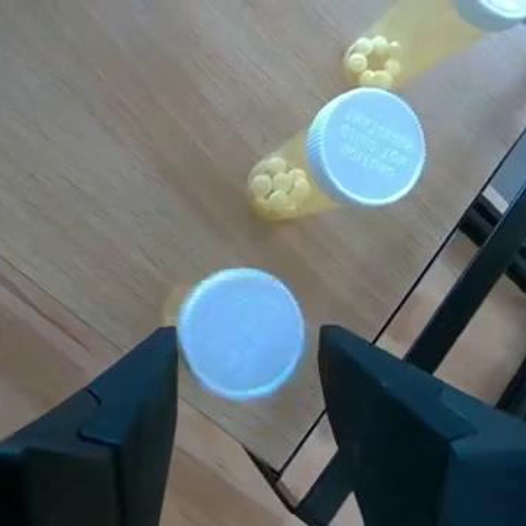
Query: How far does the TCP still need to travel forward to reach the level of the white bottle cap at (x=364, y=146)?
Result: 9 mm.
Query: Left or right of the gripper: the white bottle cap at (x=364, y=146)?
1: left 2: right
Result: 2: right
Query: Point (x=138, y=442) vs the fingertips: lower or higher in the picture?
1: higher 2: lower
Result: 2: lower
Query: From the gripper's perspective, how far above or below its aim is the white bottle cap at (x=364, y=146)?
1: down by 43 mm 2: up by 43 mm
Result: 2: up by 43 mm
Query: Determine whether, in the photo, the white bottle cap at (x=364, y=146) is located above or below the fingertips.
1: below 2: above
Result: 2: above
